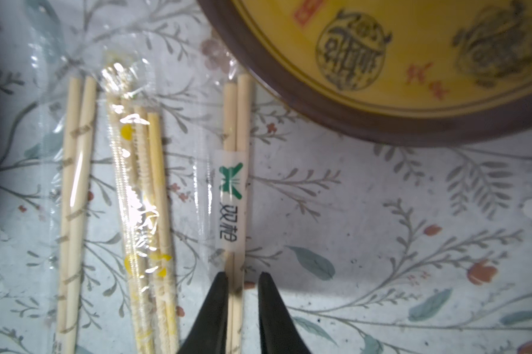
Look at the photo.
What tool-frame translation puts the tip on the thin pale wooden chopstick near [79, 193]?
=> I can touch the thin pale wooden chopstick near [79, 193] with my fingertips by moving 3.1 inches left, 1.5 inches up and 0.7 inches forward.
